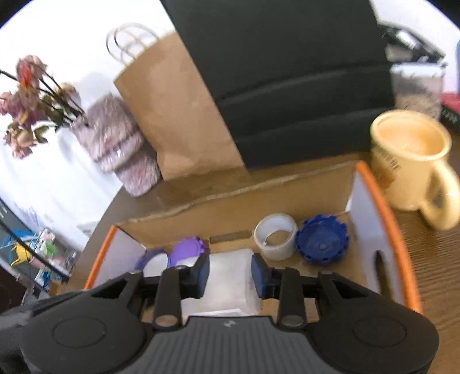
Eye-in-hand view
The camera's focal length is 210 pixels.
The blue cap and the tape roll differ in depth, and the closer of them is the blue cap.
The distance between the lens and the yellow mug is 144 mm.
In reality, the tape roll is 45 mm wide.
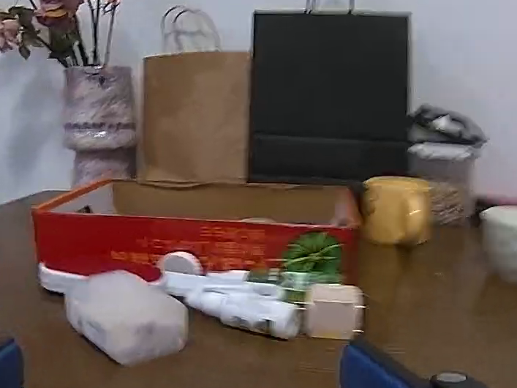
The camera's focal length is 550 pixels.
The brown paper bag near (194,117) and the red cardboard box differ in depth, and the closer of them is the red cardboard box.
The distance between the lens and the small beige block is 418 mm.
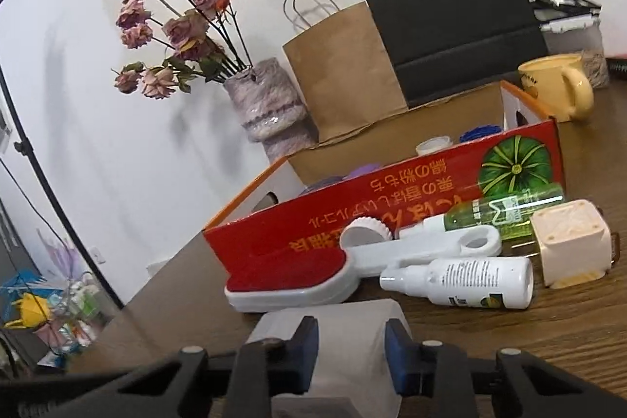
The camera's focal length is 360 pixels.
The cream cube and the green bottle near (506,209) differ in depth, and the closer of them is the cream cube.
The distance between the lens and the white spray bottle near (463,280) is 195 mm.
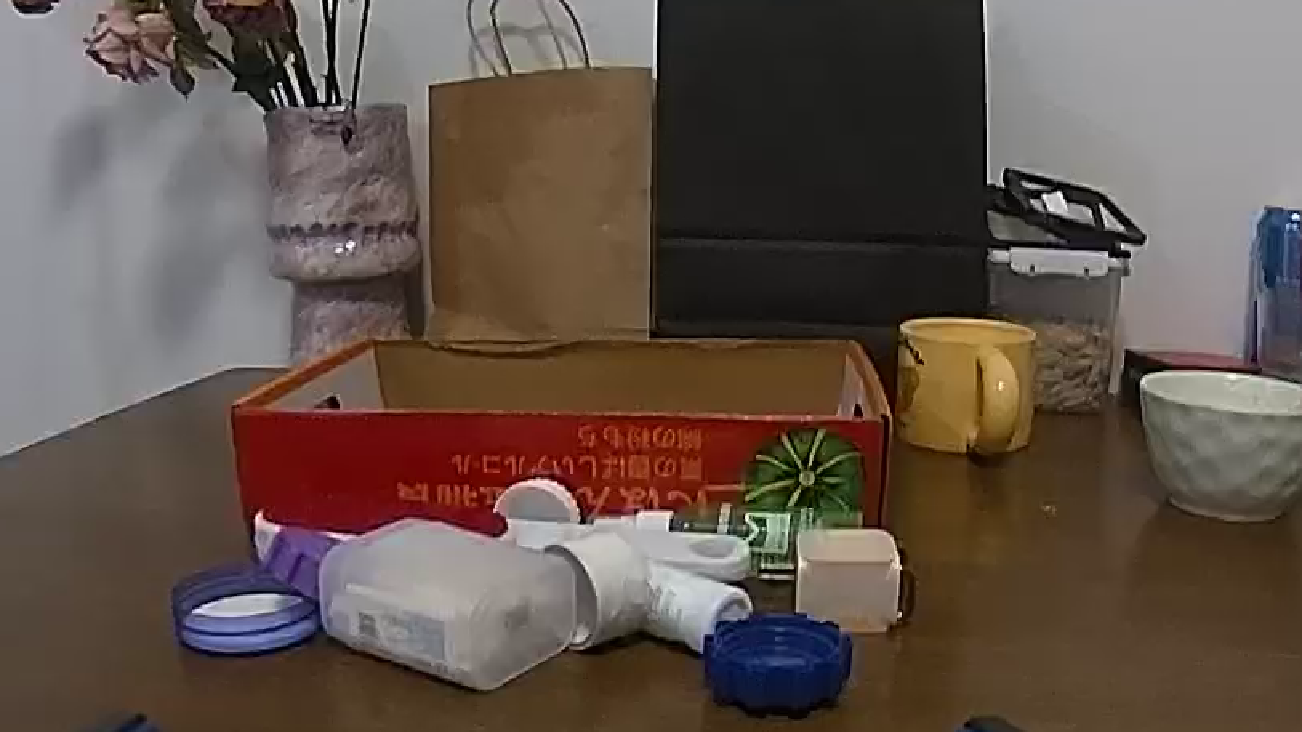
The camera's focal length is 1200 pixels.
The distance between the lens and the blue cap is 414 mm.
